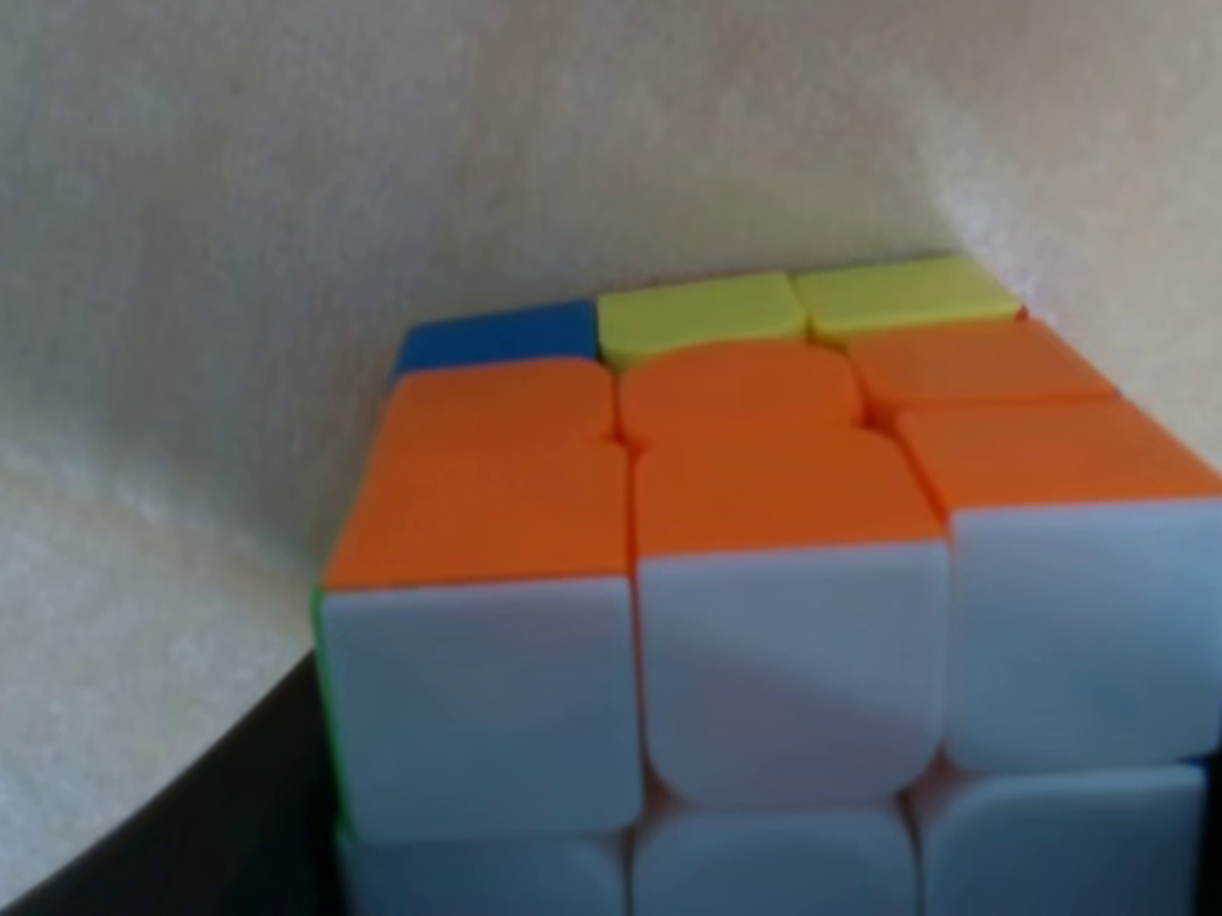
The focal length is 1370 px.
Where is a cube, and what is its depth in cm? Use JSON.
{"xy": [1094, 532], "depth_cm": 7.6}
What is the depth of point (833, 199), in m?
0.133
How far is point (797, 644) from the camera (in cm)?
7.6
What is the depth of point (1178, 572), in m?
0.077
